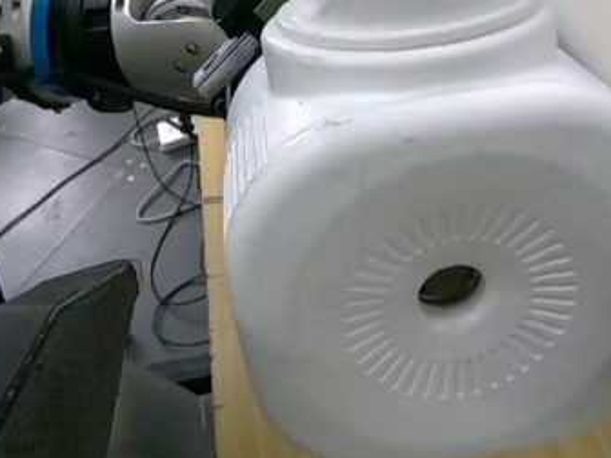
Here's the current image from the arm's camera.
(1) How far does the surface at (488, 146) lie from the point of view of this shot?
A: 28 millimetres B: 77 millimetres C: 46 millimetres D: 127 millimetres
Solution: B
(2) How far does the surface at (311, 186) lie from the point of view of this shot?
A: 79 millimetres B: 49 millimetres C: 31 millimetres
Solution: A
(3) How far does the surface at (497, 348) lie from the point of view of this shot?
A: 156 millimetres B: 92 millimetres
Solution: B
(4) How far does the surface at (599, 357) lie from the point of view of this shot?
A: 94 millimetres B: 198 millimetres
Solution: A
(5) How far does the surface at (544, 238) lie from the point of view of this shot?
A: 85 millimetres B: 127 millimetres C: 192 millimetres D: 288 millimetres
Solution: A
